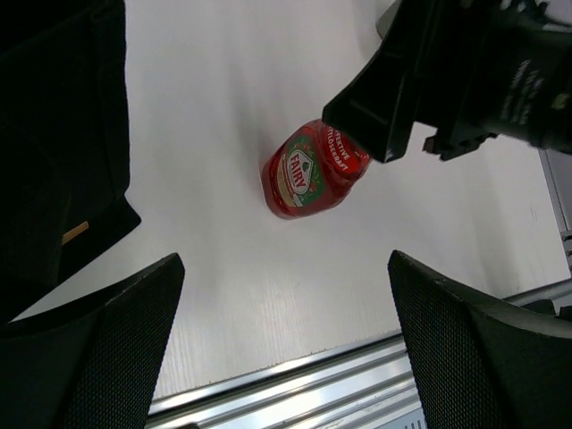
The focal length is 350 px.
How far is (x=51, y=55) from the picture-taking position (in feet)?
0.351

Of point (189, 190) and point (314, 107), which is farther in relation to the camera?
point (314, 107)

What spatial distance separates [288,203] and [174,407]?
0.795ft

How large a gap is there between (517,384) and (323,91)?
479 mm

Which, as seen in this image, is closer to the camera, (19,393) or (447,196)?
(19,393)

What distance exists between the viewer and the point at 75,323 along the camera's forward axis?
0.077 meters

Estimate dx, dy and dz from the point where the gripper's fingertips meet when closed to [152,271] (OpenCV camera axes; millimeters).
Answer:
(-45, 1, -29)

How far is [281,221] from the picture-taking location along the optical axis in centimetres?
43.6

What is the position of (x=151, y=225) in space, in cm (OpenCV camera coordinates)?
(-14.7, 0.9, 37.3)

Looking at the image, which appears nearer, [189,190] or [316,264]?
[189,190]

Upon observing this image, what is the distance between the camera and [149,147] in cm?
38.5

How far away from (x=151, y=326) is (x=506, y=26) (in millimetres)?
214

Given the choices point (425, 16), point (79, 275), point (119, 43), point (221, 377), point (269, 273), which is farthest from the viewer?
point (269, 273)

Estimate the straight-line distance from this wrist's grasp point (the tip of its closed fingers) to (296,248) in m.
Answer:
0.289

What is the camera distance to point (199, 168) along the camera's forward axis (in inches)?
15.94

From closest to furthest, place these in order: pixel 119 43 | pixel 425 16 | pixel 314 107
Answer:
pixel 119 43 → pixel 425 16 → pixel 314 107

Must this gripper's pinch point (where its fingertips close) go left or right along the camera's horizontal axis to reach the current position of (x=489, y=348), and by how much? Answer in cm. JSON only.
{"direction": "right", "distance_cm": 4.5}

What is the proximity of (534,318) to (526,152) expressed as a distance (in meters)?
0.735

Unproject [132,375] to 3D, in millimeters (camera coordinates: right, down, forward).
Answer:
(-46, 46, 101)

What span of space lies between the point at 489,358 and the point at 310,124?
0.293m

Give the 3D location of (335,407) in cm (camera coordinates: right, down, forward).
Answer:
(5.7, 23.3, 42.4)

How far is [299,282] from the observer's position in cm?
43.3

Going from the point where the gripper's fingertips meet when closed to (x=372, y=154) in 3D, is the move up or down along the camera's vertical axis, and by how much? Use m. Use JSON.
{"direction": "up", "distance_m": 0.060}

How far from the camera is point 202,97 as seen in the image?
0.420 meters

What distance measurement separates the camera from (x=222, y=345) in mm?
383

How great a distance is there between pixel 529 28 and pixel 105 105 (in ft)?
0.694

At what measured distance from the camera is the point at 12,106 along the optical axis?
112 mm
